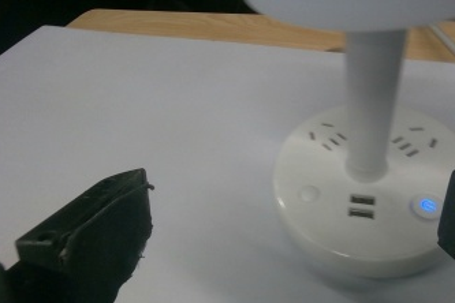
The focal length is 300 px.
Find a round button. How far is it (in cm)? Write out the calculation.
Position in the image: (425, 204)
Edges: (426, 195), (426, 219)
Apparent size = 219 - 195 = 24 px
Physical size ≈ 1.3 cm
Depth = focal length · physical size / apparent size = 300 · 1.3 / 24 = 16.2 cm
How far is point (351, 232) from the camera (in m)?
0.156
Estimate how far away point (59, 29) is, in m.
0.514
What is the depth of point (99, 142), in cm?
29.8
